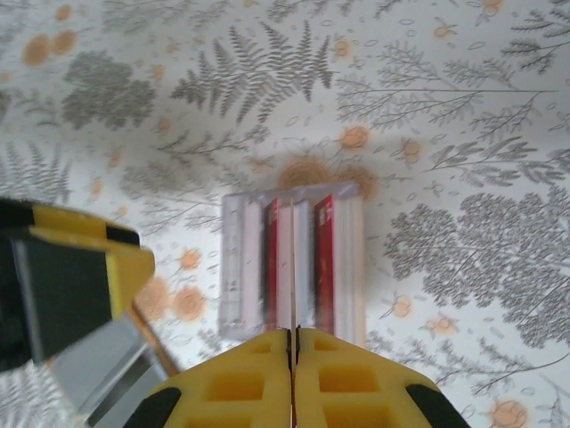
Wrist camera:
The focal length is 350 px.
Of pixel (175, 257) and pixel (291, 251), nearest the camera position is pixel (291, 251).
Straight-line distance, pixel (235, 110) to pixel (291, 251): six inches.
Pixel (235, 110) lies at roughly twelve inches from the camera.
Going straight from pixel (218, 209) to pixel (545, 364) covers ten inches.
The depth at pixel (545, 364) is nine inches.
The distance of pixel (175, 257) from pixel (229, 124) is about five inches.
From the look of it, pixel (210, 347) is eleven inches from the camera.
